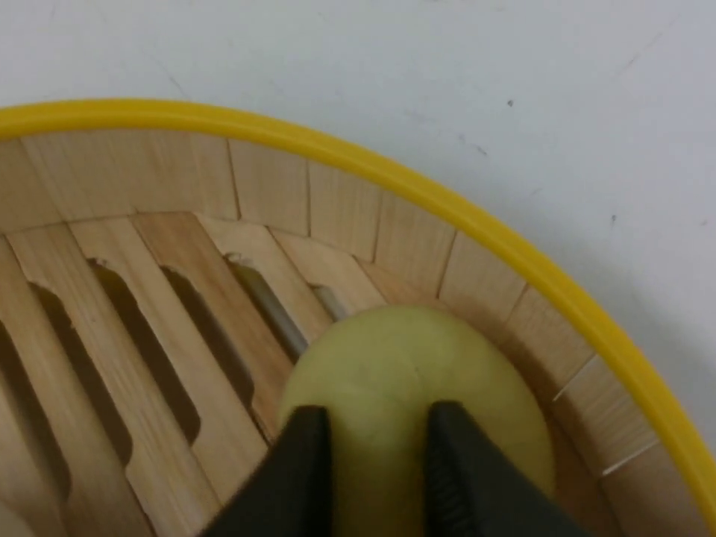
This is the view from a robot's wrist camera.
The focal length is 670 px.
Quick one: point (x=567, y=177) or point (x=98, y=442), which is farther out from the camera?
Point (x=567, y=177), by depth.
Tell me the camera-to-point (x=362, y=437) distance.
0.110 meters from the camera.
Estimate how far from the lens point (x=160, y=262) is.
Somewhere near 0.173 meters.
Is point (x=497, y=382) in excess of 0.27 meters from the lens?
No.
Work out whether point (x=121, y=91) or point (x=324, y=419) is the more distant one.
Probably point (x=121, y=91).
